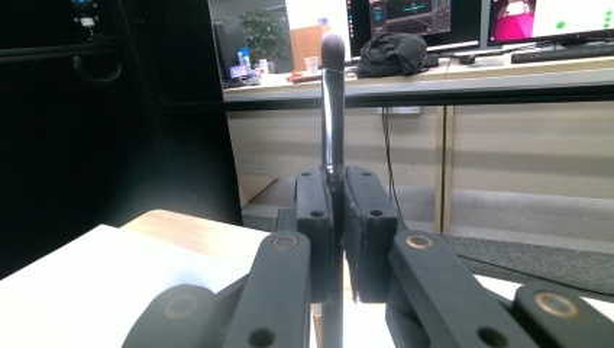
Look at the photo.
(1) Which one is closer to the lens, the point at (498, 241) or the point at (277, 26), in this image?
Solution: the point at (498, 241)
(2) Which one is closer to the lens, the point at (81, 116) or the point at (606, 135), in this image?
Solution: the point at (606, 135)
(3) Which one is closer to the lens, the point at (497, 148) or the point at (148, 154), in this image?
Solution: the point at (497, 148)
(4) Along the viewing direction, how far away is the point at (433, 38)?
Solution: approx. 1.46 m
(5) For the log: distance between the point at (148, 154) and the point at (81, 116)?
Solution: approx. 0.34 m
